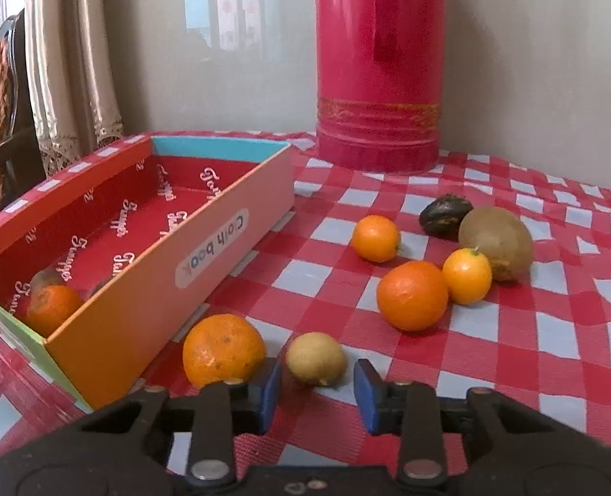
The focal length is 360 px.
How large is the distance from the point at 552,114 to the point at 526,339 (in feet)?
1.218

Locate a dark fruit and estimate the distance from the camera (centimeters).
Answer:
[446, 215], 25.3 centimeters

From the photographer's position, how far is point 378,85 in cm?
32.8

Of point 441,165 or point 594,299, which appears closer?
point 594,299

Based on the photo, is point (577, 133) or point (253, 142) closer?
point (253, 142)

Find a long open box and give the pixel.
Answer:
(210, 242)

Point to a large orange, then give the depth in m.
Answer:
[223,349], 0.144 m

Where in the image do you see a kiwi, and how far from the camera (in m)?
(497, 242), 0.204 m

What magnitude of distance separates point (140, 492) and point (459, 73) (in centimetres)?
51.3

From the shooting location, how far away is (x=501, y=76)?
15.23 inches

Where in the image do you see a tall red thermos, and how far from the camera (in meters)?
(377, 59), 0.310 meters

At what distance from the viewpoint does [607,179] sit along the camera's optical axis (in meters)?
0.374

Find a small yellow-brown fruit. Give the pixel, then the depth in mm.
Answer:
(317, 358), 152 mm

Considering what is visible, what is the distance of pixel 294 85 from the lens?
0.515m

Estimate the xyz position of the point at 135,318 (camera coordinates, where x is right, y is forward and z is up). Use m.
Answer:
(-0.083, 0.159, -0.033)

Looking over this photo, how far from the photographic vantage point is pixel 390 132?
0.352 meters

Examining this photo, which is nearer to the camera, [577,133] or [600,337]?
[600,337]

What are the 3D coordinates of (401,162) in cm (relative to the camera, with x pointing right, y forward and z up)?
(10.1, 36.9, 9.2)

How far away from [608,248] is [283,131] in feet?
1.573

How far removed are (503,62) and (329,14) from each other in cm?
24.0

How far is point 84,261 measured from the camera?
0.844 feet

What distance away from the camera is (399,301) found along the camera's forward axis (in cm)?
17.5

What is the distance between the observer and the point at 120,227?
0.301 meters
